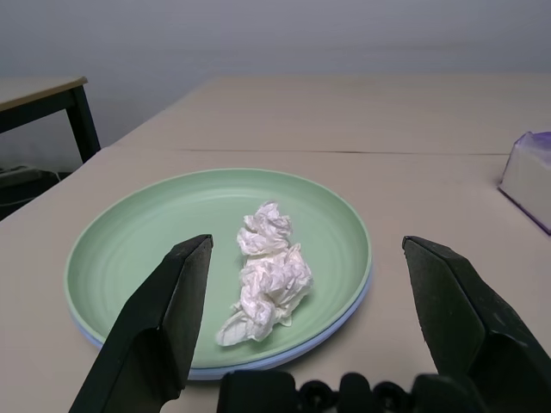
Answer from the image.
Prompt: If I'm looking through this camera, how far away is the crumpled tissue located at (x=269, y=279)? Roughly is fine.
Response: 7 inches.

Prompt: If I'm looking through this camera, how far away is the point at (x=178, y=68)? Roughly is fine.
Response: 53 inches.

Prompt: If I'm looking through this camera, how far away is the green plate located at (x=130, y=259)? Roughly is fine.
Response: 9 inches.

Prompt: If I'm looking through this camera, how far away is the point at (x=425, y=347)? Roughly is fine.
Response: 7 inches.

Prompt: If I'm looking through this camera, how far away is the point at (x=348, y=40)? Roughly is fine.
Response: 48 inches.

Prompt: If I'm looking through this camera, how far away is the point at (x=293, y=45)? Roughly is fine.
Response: 49 inches.

